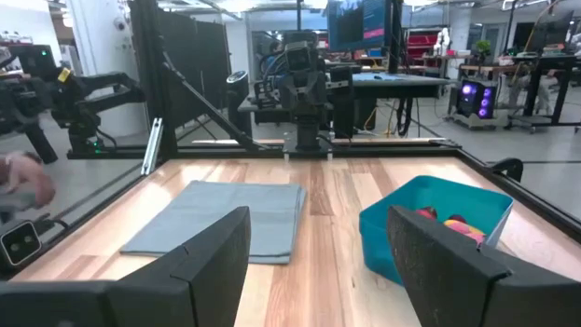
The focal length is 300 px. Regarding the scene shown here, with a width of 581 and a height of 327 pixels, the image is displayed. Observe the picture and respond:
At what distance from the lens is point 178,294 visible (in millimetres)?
53

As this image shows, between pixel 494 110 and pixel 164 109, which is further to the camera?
pixel 494 110

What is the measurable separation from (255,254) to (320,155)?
40.4cm

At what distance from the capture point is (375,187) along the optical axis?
0.590m

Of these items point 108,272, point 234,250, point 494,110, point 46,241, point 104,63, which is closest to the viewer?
point 234,250

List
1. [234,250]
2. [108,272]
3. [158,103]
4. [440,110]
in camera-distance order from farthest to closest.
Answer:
[440,110] > [158,103] > [108,272] > [234,250]

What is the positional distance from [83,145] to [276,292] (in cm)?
72.5

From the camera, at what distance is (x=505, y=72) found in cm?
426.5

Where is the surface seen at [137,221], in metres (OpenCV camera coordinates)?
(-0.248, 0.094, 0.485)

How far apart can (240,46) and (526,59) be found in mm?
3736

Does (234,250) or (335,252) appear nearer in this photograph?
(234,250)

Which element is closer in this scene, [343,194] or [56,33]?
[343,194]

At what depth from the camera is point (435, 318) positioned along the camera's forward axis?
7.8cm

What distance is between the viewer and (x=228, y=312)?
8.2 cm

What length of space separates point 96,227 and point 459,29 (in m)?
5.362

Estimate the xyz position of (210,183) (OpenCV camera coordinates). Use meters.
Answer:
(-0.163, 0.041, 0.612)

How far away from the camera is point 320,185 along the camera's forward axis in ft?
1.971

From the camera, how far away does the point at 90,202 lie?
0.539 metres

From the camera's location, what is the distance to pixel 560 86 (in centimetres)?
372.3

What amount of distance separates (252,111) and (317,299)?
867 mm

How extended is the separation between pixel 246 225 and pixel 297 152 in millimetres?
659

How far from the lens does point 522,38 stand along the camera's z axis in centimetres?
406.4

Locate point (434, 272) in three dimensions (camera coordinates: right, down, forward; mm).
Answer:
(37, 28, 78)
